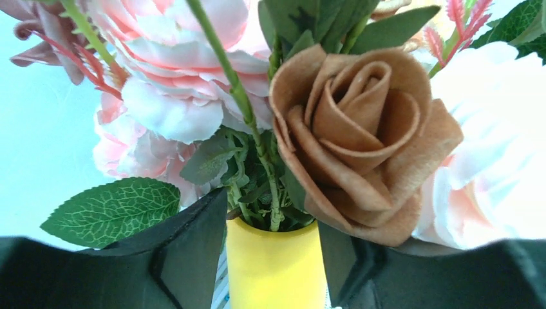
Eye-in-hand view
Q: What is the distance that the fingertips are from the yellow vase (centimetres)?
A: roughly 8.1 cm
